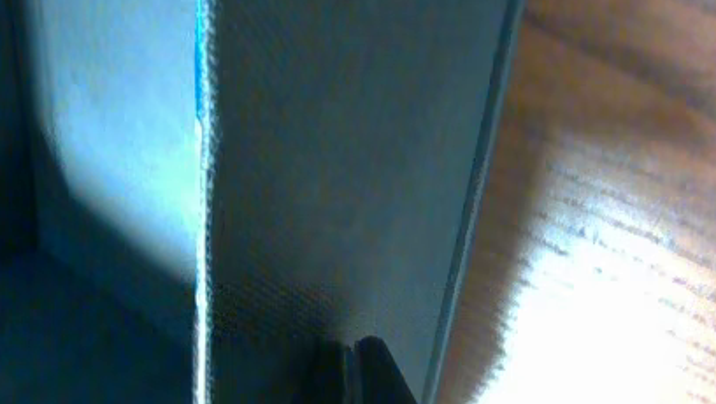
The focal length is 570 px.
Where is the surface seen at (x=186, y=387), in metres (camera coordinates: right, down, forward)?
(-0.058, 0.063, 0.195)

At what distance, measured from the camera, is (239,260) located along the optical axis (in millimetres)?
75

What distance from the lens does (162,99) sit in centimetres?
17.3

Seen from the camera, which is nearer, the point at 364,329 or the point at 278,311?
the point at 278,311

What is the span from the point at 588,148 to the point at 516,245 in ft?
0.091

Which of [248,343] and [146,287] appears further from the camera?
[146,287]

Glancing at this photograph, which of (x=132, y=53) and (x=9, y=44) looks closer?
(x=132, y=53)

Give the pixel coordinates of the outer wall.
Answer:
(334, 123)

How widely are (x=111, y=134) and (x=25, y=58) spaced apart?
4.9cm

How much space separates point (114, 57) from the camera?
0.179 metres

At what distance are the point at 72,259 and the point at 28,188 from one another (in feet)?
0.110

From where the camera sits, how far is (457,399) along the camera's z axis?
0.154m

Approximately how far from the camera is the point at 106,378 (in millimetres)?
194

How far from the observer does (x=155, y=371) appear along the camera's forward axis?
19.9 centimetres

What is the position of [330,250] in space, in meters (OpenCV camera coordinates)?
(-0.004, 0.007, 0.088)

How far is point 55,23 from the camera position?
18.9 centimetres

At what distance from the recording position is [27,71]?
205 millimetres

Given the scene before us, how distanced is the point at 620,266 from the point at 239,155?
0.282 ft
